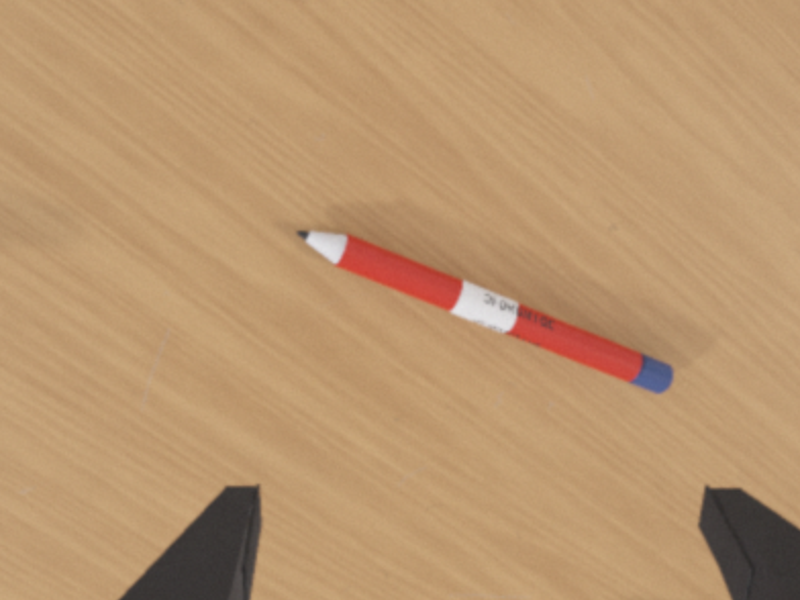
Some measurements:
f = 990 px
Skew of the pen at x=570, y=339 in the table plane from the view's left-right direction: 25°
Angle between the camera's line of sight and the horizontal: 70°
